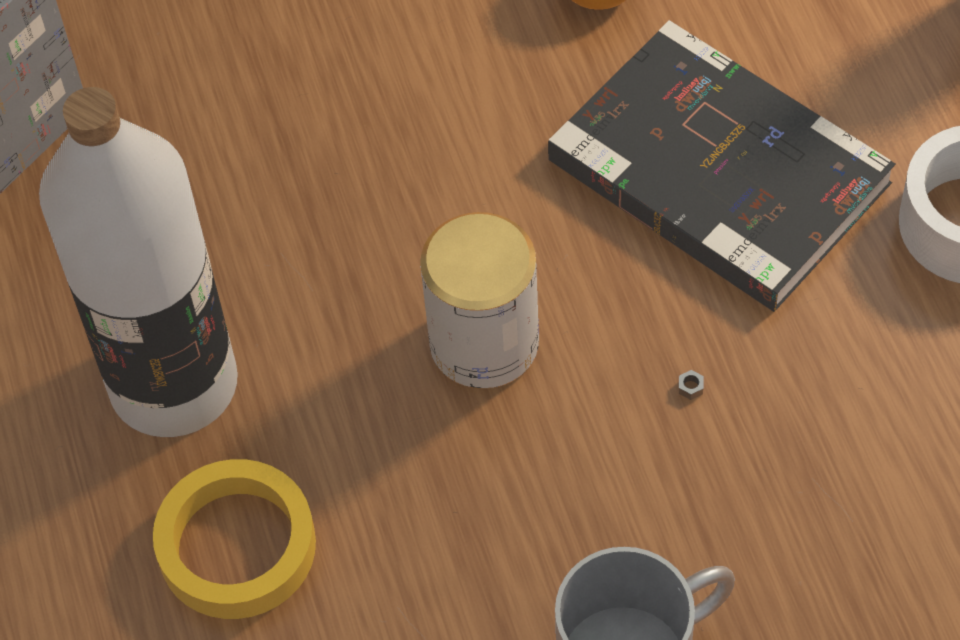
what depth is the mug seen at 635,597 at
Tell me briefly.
Roughly 1.48 metres.
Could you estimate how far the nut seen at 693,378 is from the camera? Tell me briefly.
About 1.58 metres.
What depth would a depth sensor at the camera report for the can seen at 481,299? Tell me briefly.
Roughly 1.49 metres from the viewpoint.
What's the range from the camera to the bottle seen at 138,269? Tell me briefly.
Maybe 1.40 metres.
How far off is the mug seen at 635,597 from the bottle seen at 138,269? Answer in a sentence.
I get 0.37 metres.
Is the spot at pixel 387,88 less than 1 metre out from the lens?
no
